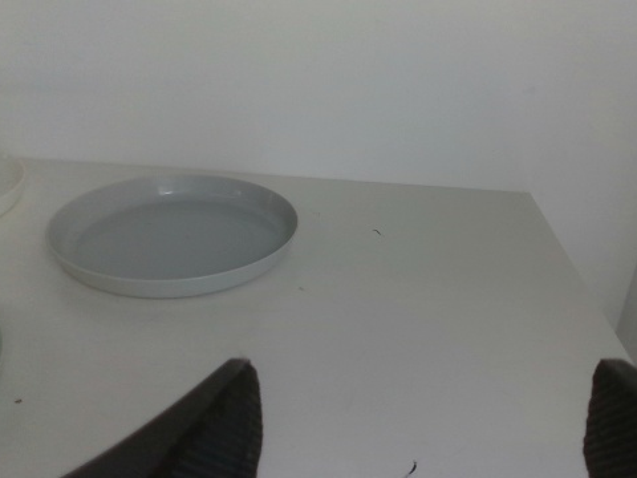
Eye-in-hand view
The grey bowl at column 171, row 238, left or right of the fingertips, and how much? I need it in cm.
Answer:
Left by 19.3 cm.
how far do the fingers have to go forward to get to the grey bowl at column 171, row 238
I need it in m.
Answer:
About 0.363 m.
